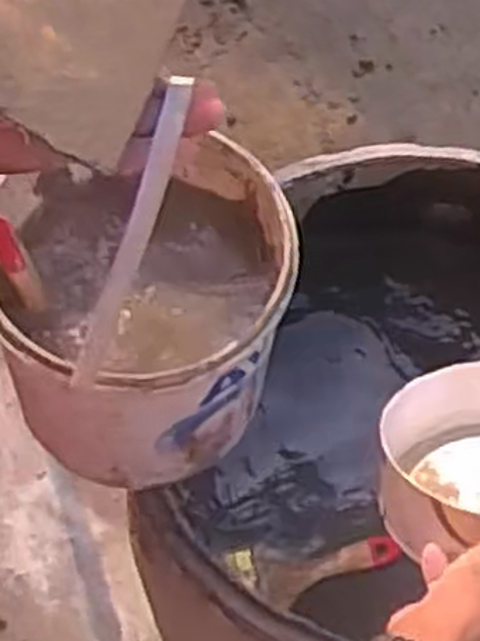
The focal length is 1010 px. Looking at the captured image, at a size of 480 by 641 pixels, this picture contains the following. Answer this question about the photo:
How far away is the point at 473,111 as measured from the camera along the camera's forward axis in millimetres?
1679

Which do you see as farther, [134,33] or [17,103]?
[134,33]

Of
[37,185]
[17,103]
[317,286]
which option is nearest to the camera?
[17,103]

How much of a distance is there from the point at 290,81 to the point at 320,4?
188mm

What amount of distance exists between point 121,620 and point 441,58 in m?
1.029

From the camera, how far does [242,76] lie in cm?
165.4

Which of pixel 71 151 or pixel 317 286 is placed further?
pixel 317 286

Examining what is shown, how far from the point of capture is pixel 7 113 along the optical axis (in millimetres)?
379

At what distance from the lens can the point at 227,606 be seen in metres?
0.693

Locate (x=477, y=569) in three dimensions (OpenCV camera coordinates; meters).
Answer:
(0.128, 0.132, 0.559)

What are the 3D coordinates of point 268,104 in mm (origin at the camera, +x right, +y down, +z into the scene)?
(46, -356, 1647)

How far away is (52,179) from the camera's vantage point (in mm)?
652

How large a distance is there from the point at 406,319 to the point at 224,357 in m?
0.474

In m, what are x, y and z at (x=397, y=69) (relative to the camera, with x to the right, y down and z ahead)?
(0.272, -0.432, 1.702)

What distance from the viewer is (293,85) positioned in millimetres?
1659

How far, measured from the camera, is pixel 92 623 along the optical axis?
54.62 inches

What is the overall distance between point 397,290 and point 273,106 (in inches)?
28.68

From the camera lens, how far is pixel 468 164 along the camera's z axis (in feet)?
2.759

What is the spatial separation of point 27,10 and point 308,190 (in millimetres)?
469

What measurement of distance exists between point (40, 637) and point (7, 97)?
111.5 centimetres

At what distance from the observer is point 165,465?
677mm

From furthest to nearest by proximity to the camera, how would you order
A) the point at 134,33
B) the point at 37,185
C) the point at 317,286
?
the point at 317,286
the point at 37,185
the point at 134,33
